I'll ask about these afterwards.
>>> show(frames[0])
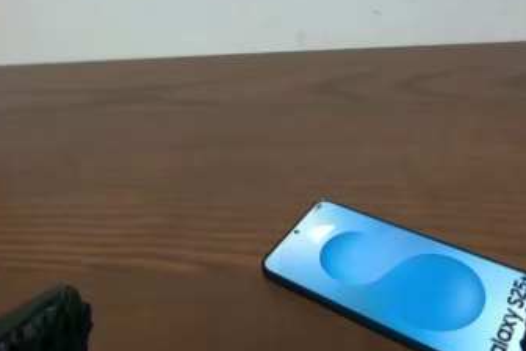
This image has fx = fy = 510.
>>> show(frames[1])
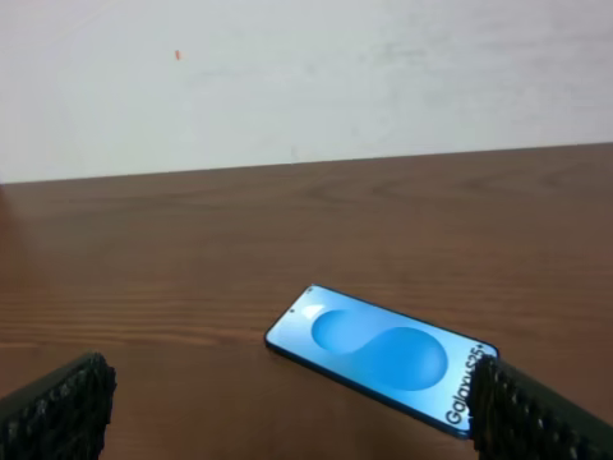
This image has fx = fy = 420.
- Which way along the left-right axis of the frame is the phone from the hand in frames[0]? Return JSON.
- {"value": "right"}
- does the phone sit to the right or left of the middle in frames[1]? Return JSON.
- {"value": "right"}
